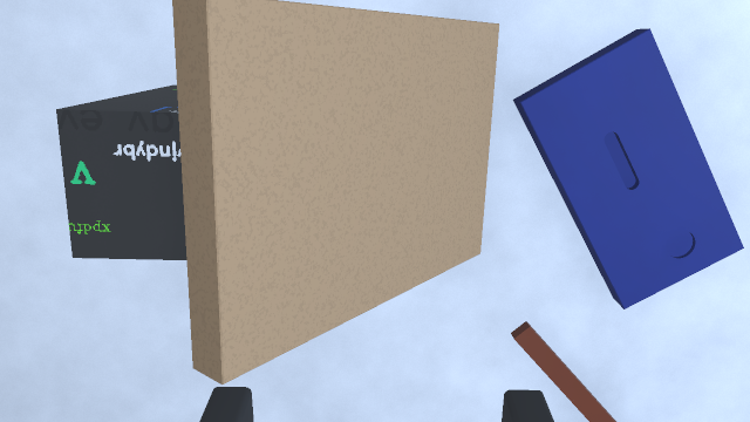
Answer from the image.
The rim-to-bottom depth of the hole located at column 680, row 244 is 0.3 cm.
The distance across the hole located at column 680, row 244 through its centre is 1.9 cm.
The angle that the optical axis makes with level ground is 74 degrees.
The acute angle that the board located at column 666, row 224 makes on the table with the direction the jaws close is 60 degrees.
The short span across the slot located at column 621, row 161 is 0.9 cm.
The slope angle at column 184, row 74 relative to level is 39 degrees.
